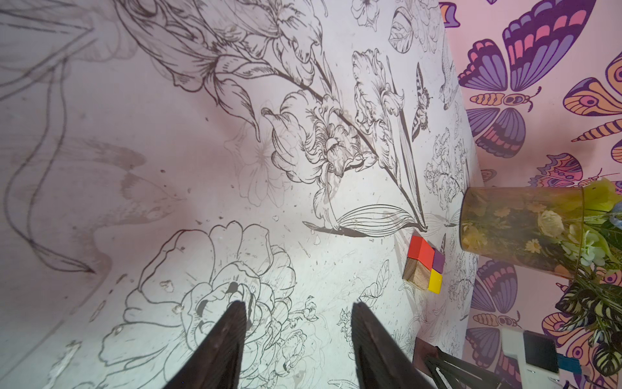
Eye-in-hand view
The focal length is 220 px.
Operator: Which way is the building blocks at column 422, row 264, left or right of the gripper jaws?
Robot: right
Operator: How much does the wrist need to advance for the fingertips to be even with the building blocks at column 422, row 264 in cm? Roughly is fine. Just the number.
Robot: 17
